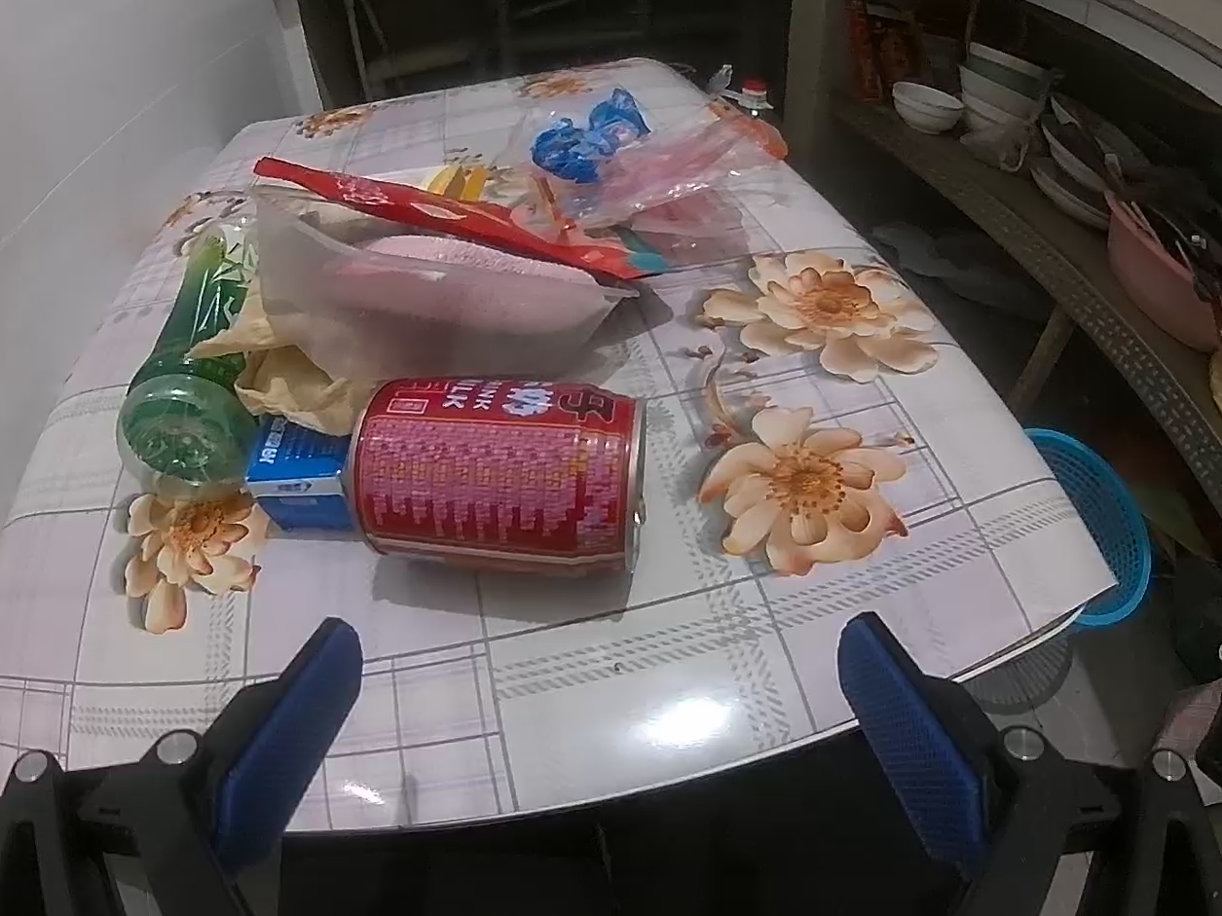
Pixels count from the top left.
Operator: Could you tell me how far apart the bottle at (185,425) and the box at (298,465) really are in centimetres? Answer in JSON.
Robot: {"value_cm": 6.0}
Operator: How wide is the red can, so I know how far to open the claw in centimetres? Answer in JSON.
Robot: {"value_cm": 5.8}
Operator: Could you estimate how far the box at (298,465) is from the camera in centimetres? Answer in JSON.
Robot: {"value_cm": 20.7}
Operator: Which one's nearer, the red can or the bottle at (185,425)? Answer in JSON.
Robot: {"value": "red can"}
